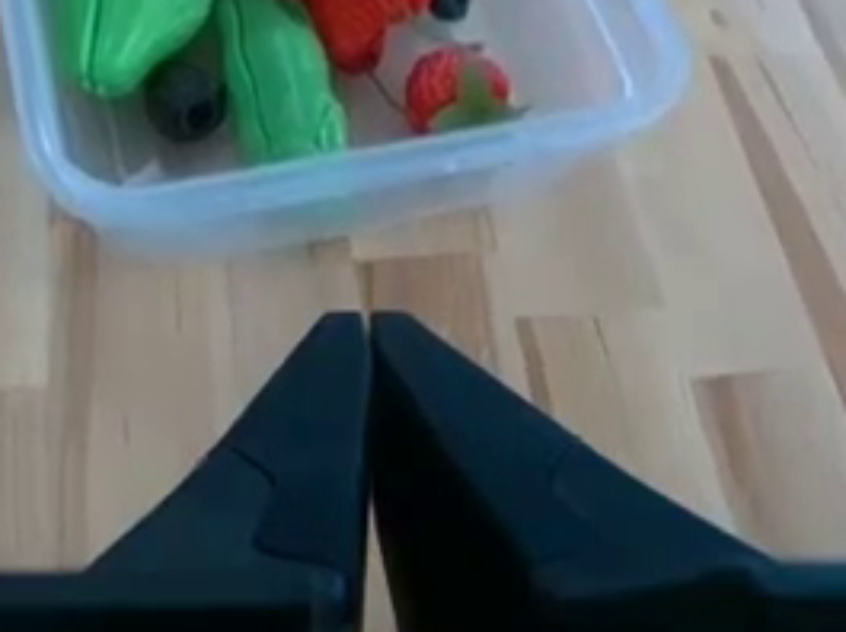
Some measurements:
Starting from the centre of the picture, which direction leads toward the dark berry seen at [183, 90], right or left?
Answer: left
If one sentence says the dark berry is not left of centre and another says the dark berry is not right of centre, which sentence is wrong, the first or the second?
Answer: the first
